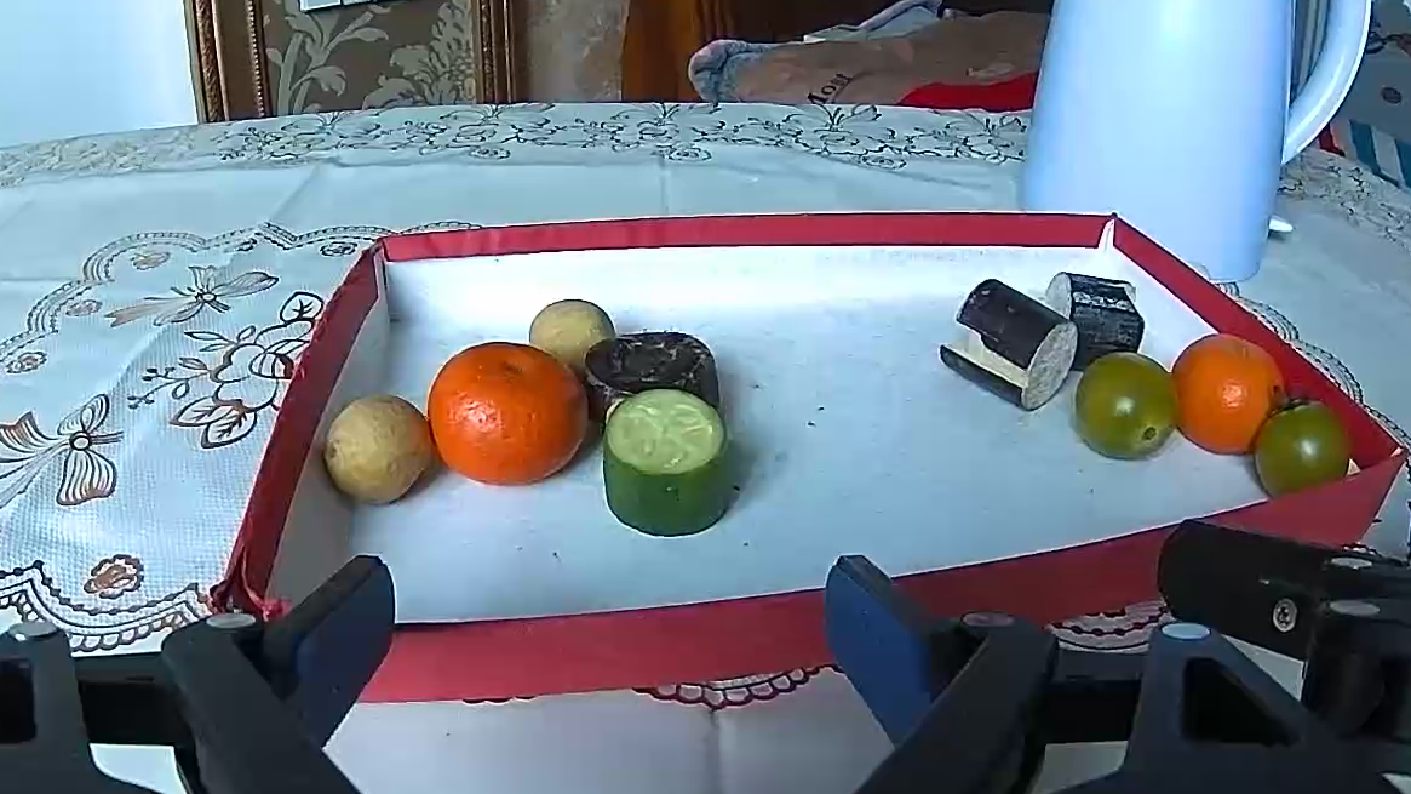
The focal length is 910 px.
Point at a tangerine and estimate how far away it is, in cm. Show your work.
Position in the image: (509, 409)
Edges: (426, 413), (588, 413)
Apparent size = 588 - 426 = 162 px
Actual size ~ 4.4 cm
Distance = focal length * actual size / apparent size = 910 * 4.4 / 162 = 24.7 cm
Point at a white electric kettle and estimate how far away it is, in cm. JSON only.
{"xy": [1162, 119], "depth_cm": 37.3}
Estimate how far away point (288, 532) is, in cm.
20.5
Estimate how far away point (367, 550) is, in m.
0.228
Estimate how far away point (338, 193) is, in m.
0.480
